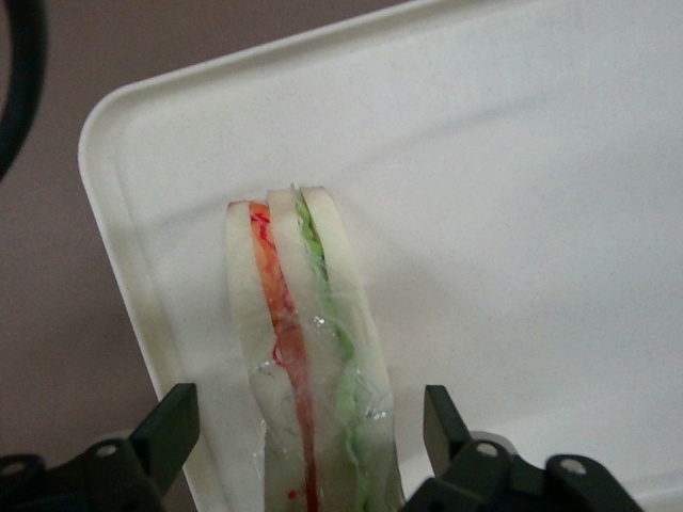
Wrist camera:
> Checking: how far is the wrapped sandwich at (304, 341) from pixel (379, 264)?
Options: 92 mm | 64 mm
64 mm
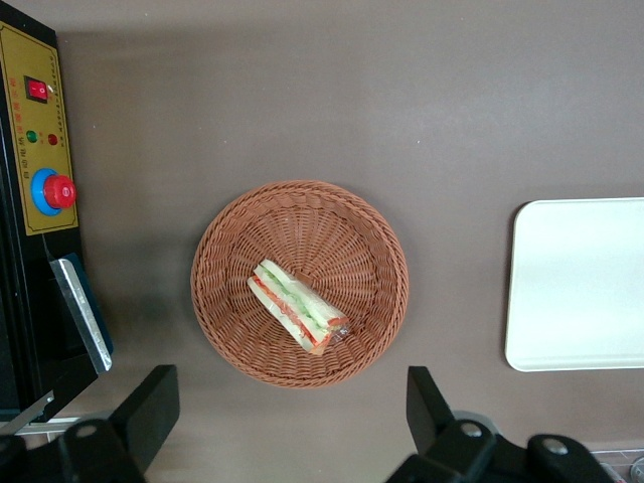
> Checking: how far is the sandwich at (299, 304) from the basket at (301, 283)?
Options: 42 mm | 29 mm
42 mm
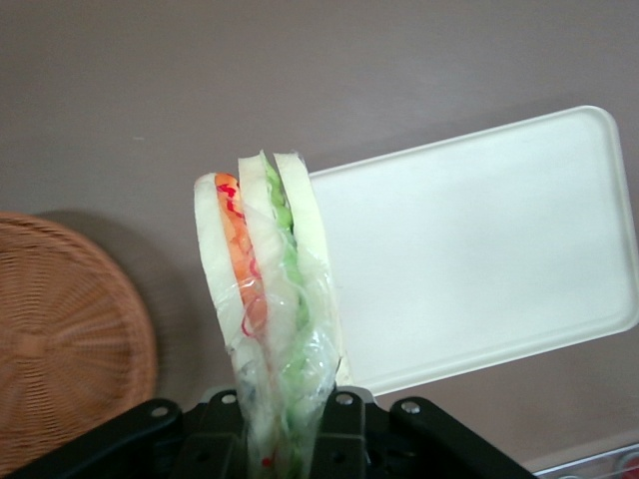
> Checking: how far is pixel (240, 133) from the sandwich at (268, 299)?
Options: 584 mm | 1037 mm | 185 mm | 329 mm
329 mm
